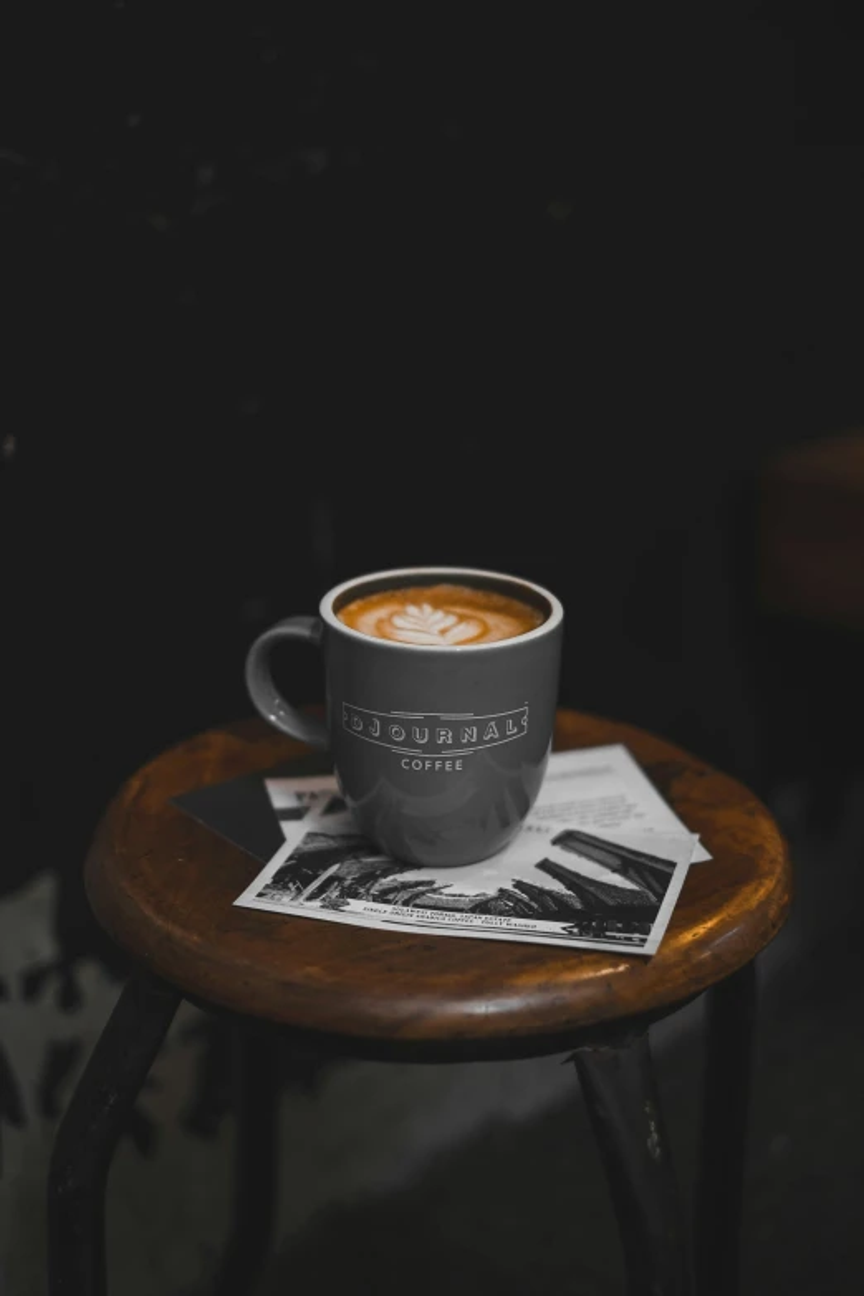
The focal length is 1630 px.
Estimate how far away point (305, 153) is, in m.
0.767
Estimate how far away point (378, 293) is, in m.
0.820
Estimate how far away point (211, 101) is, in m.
0.728
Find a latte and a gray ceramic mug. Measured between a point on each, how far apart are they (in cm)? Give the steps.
Latte: at (441, 616), depth ≈ 63.0 cm
Gray ceramic mug: at (426, 720), depth ≈ 57.5 cm
Offset in the image plane ≈ 3.8 cm
Depth offset = 63.0 − 57.5 = 5.5 cm
Total distance = √(offset in the image plane² + depth offset²) = √(3.8² + 5.5²) = 6.7 cm
